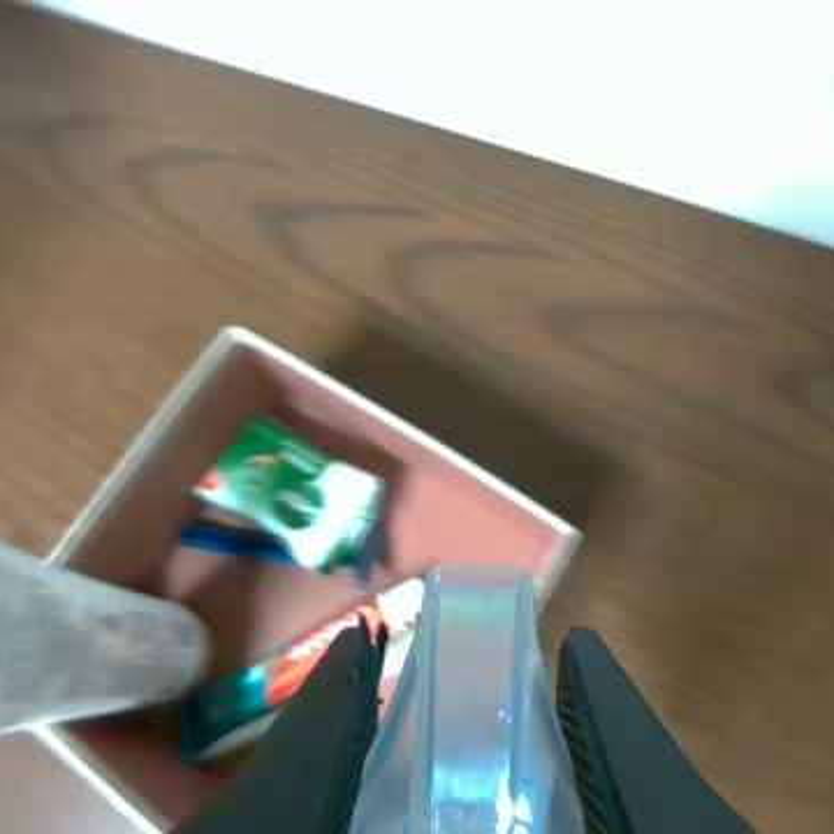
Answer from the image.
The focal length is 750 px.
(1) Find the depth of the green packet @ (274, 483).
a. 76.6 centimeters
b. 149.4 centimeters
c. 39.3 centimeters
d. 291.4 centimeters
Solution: c
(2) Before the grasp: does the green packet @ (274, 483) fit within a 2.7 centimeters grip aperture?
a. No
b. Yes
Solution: a
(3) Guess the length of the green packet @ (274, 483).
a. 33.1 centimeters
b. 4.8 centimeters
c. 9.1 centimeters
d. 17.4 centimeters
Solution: c
